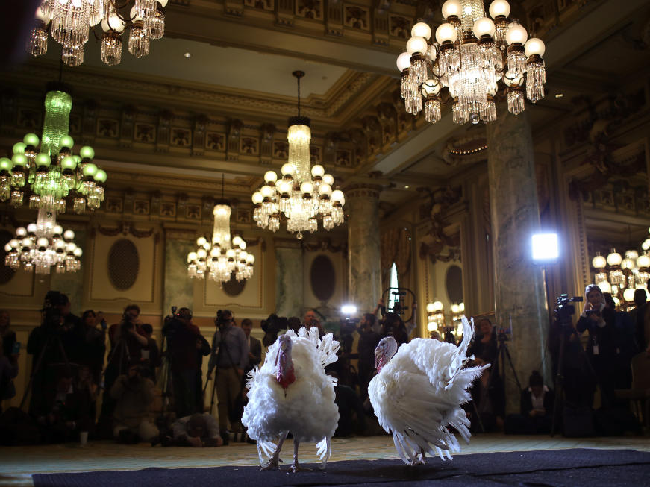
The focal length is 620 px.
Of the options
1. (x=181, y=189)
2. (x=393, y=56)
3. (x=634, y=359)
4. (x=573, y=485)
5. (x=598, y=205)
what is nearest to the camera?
(x=573, y=485)

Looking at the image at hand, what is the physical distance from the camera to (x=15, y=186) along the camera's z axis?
8.71 meters

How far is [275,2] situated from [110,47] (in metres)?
3.20

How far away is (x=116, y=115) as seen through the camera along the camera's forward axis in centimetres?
1073

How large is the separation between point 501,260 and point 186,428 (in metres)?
4.44

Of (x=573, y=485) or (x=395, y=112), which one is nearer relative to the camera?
(x=573, y=485)

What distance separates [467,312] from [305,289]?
17.0 ft

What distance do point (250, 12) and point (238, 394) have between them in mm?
4679

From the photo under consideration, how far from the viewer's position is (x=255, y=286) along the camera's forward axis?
15.6 m

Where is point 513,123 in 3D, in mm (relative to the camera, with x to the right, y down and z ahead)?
(2520, -1604, 8216)

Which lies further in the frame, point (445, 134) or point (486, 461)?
point (445, 134)

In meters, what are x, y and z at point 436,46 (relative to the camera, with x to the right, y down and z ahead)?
(1.01, -1.79, 5.60)

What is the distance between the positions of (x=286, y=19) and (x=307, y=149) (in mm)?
2000

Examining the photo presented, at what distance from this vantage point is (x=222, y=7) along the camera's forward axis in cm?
734

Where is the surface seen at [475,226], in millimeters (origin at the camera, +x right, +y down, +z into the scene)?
(2973, -340, 12210)

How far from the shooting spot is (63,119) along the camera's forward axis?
761 centimetres

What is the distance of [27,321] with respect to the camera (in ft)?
44.2

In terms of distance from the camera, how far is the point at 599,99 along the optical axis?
922cm

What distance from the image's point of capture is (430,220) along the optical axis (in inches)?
540

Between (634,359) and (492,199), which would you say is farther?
(492,199)

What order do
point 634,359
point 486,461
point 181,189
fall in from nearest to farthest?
point 486,461 → point 634,359 → point 181,189

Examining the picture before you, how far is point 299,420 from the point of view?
3704 mm

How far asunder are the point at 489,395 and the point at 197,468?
16.3 ft
